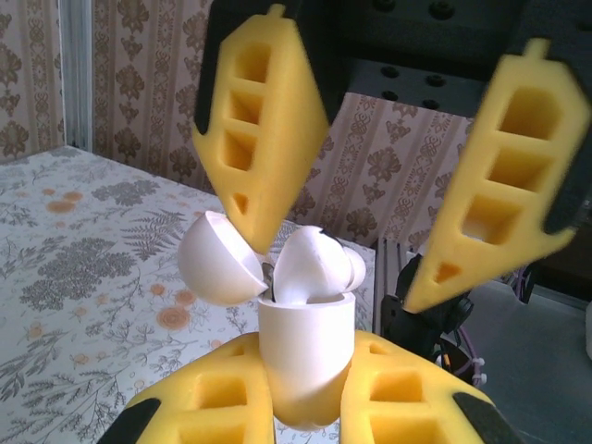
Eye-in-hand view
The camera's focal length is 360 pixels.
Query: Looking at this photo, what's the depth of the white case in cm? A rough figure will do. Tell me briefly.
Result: Depth: 7 cm.
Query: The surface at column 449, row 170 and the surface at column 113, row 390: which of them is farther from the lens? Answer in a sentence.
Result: The surface at column 449, row 170 is farther.
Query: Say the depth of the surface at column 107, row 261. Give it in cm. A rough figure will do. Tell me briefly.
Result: Looks like 50 cm.
